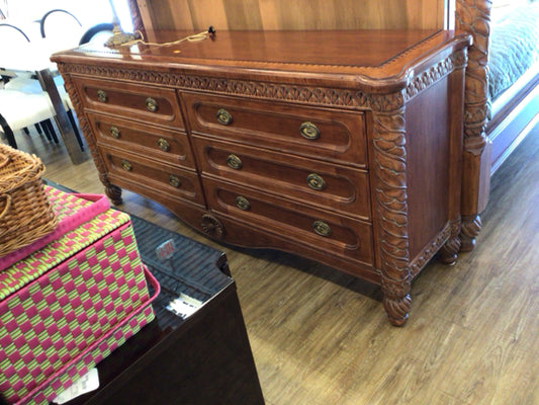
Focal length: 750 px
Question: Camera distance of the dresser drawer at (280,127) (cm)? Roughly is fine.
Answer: 249 cm

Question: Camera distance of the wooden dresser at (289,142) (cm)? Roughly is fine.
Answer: 249 cm

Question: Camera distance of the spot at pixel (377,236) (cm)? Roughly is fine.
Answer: 247 cm

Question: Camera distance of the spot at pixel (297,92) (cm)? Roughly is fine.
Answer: 235 cm

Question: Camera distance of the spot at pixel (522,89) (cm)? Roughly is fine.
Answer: 309 cm

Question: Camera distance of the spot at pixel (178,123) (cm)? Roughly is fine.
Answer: 285 cm

